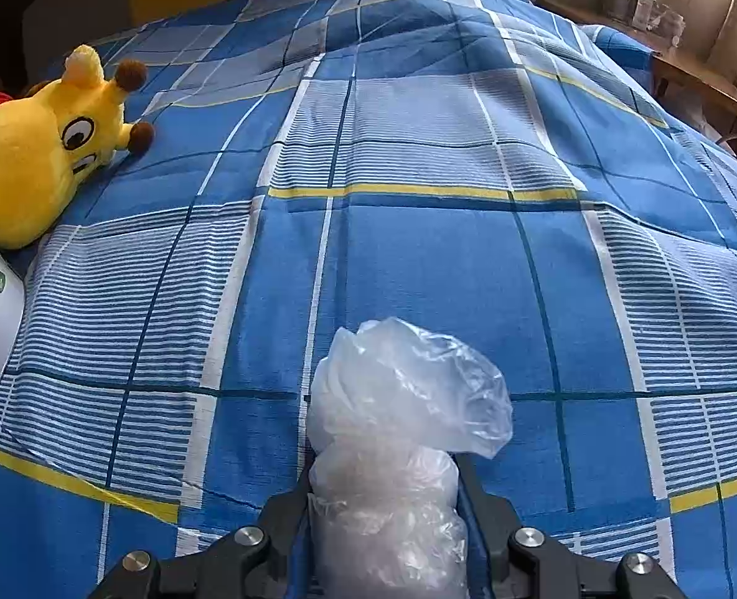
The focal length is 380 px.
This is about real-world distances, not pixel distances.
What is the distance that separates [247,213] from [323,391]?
12.1 cm

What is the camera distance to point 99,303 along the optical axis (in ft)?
0.530

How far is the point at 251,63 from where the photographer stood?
0.358 meters

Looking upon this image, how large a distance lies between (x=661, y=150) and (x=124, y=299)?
1.289 feet

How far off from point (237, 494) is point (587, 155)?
0.273 metres

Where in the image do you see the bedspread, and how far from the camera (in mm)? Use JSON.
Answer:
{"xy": [396, 239], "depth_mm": 172}

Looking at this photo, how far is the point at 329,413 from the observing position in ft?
0.327

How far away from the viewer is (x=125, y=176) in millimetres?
228

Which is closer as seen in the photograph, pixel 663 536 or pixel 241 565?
pixel 241 565

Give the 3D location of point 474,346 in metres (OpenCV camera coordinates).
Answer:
(0.040, 0.017, 0.139)

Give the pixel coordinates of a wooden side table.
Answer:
[721,95]

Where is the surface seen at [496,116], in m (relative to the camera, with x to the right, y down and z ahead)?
(0.085, -0.131, 0.235)

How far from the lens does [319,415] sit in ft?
0.334

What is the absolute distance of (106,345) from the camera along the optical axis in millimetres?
147

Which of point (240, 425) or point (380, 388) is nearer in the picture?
point (380, 388)

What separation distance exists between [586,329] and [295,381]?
12.0 centimetres

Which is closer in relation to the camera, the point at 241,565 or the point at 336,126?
the point at 241,565

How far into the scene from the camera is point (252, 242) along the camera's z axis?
0.175 meters

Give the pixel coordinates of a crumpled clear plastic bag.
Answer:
(396,446)

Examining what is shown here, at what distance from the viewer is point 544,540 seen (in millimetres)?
66
